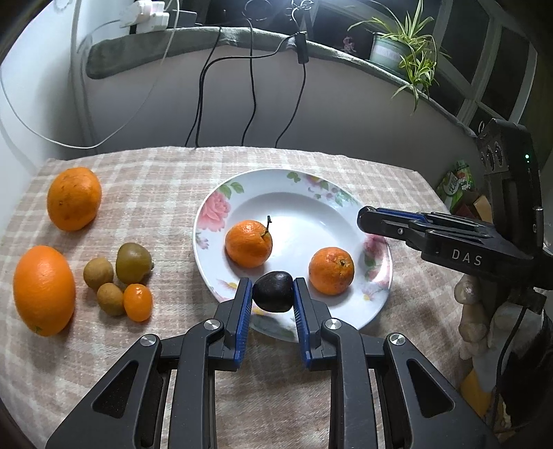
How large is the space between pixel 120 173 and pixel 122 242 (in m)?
0.120

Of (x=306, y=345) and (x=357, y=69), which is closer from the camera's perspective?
(x=306, y=345)

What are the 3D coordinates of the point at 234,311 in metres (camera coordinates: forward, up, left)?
(0.088, -0.036, 0.017)

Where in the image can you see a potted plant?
(404, 45)

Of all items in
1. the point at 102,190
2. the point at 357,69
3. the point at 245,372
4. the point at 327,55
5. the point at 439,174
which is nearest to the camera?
the point at 245,372

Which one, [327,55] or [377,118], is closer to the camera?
[327,55]

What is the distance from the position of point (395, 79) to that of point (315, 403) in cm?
59.6

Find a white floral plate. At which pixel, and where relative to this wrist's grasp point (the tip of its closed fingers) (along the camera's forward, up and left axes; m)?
(311, 193), offset (0.099, 0.074, -0.043)

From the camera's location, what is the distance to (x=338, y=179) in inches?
12.02

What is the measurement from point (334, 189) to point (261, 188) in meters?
0.083

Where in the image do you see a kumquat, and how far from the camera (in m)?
[138,301], 0.122 m

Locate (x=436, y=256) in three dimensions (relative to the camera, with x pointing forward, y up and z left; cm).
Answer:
(9.8, -1.7, -9.8)

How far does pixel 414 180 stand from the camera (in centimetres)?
38.2

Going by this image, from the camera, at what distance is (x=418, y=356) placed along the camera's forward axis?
0.170 feet

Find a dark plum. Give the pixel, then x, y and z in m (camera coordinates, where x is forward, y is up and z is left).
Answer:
[272,292], at (0.111, -0.034, 0.000)

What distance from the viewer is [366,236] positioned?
0.201m

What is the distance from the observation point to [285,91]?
1.212 ft

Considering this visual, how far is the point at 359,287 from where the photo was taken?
16.6 cm

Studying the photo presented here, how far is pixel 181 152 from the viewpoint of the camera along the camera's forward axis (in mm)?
275

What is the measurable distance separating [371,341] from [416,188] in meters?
0.410

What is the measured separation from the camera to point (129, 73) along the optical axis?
0.257 meters
